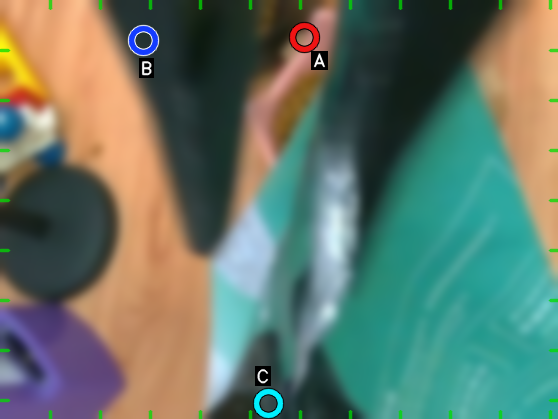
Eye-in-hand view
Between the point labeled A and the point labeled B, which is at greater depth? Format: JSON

{"value": "point labeled A"}

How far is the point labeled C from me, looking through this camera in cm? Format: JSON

{"value_cm": 10.2}

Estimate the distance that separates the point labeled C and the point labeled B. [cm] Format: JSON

{"value_cm": 5.6}

